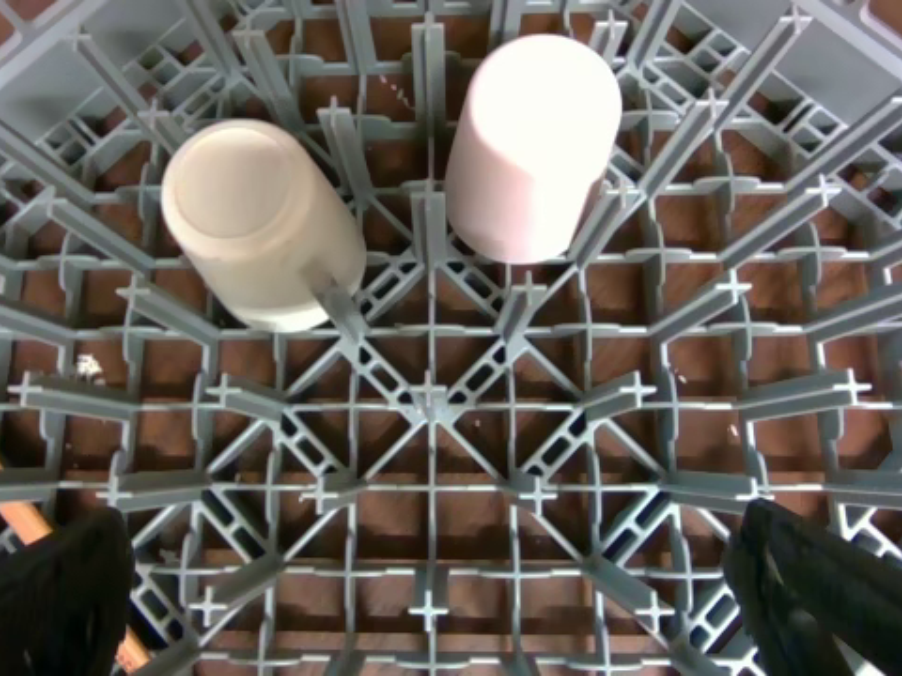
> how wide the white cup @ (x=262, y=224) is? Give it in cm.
Approximately 5.9 centimetres
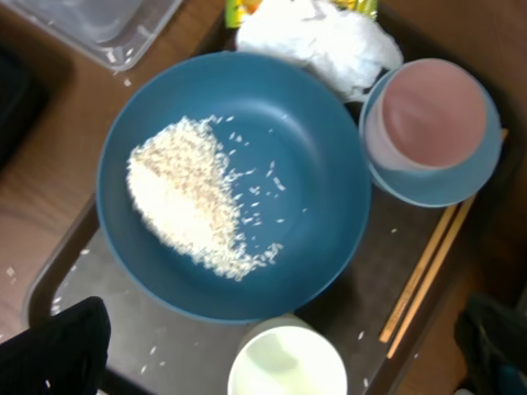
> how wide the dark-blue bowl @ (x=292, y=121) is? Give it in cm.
Approximately 20.2 centimetres
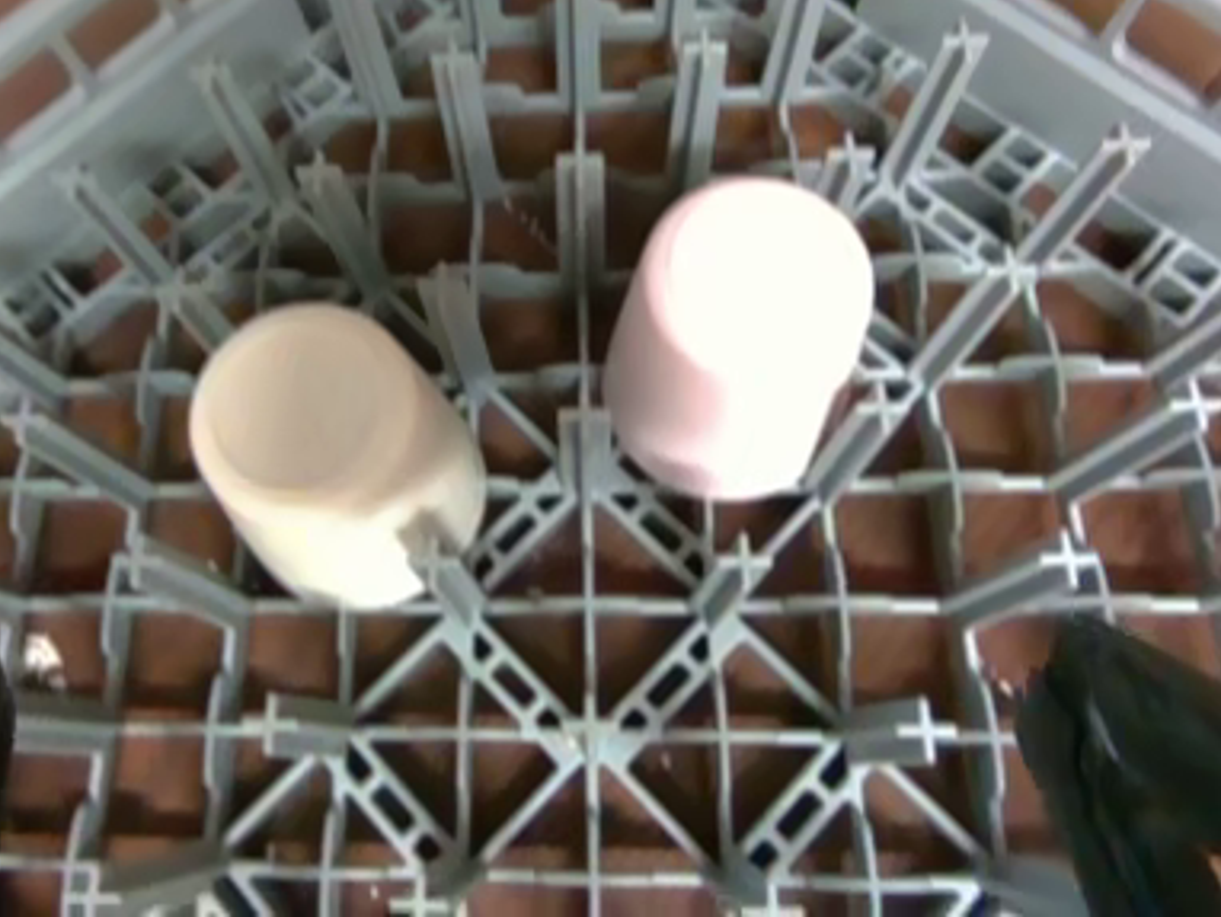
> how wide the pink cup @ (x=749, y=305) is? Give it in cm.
Approximately 5.8 centimetres
